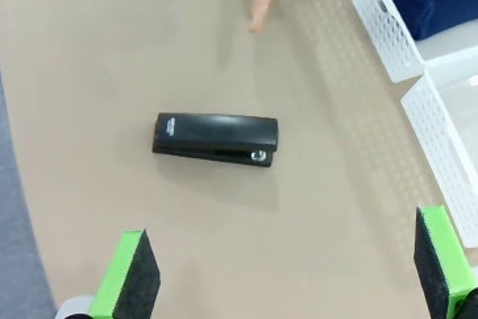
Q1. So how far away from us is the black stapler in this picture? [centimetres] Roughly is fine.
A1. 43

